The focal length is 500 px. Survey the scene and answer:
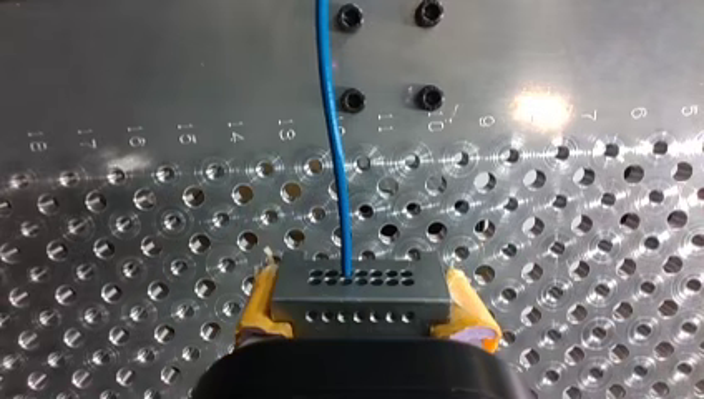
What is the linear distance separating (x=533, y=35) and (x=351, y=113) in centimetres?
7.6

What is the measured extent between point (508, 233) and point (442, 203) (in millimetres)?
31

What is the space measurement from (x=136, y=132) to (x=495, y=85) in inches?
5.65

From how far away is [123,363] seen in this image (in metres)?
0.224

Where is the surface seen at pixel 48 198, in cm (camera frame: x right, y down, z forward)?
(-12.6, -0.6, 20.7)

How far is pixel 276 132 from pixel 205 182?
36 mm

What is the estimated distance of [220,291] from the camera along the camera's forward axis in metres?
0.216

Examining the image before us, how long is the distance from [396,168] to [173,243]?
9.9 cm

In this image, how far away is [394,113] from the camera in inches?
7.84

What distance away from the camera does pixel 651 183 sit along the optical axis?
207 millimetres

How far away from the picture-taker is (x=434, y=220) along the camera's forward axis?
210 mm

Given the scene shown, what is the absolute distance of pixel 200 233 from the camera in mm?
210

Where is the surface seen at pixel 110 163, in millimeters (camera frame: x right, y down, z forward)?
(-99, -20, 203)

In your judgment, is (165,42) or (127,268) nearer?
(165,42)

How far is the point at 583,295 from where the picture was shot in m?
0.218

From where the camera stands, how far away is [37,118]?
0.199 metres

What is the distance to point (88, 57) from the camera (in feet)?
0.636

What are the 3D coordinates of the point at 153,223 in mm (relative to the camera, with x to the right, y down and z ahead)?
(-84, 4, 209)

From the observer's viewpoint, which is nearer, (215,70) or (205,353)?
(215,70)

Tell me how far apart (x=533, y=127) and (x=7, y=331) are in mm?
241
